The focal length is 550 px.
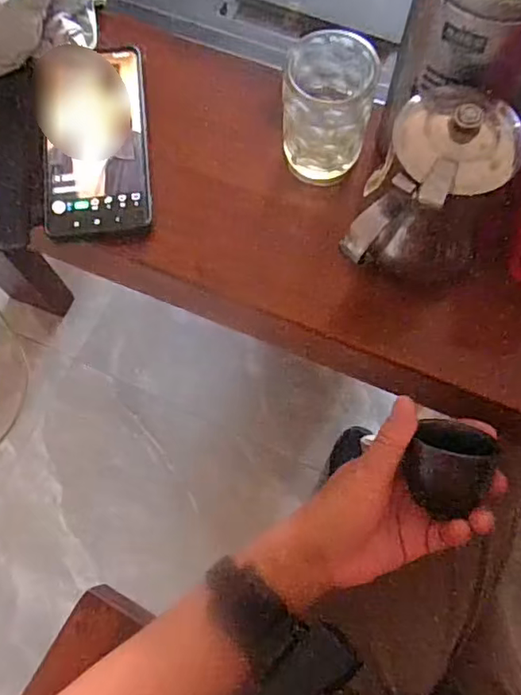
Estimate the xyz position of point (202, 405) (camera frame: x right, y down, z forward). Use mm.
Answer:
(-112, 112, 1063)

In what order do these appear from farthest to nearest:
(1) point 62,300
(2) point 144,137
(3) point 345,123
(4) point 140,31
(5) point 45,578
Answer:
1. (1) point 62,300
2. (5) point 45,578
3. (4) point 140,31
4. (2) point 144,137
5. (3) point 345,123

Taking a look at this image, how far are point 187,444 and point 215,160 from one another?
0.710 meters

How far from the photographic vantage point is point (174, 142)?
1.394 ft

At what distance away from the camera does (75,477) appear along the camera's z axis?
1012 mm

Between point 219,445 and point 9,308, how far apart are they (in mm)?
479

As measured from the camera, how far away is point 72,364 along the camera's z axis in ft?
3.479

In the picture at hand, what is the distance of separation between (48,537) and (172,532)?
220 millimetres

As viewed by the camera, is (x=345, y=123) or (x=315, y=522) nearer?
(x=315, y=522)

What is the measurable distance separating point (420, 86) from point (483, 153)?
2.95 inches

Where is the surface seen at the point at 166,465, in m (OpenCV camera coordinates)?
(-0.178, 0.224, 1.034)

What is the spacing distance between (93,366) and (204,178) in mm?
717

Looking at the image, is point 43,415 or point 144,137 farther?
point 43,415

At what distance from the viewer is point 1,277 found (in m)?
0.962

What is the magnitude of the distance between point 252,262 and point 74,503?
75.8 centimetres

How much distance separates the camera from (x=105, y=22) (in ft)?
1.517

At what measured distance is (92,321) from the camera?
1.075 meters

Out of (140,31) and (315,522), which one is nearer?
(315,522)

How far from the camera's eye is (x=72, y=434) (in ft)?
3.388

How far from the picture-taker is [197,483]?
1.028 metres

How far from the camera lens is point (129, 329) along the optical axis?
1076 mm

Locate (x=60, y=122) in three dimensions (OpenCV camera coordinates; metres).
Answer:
(-0.147, -0.165, 0.416)

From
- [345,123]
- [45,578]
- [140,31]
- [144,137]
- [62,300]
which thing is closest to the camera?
[345,123]
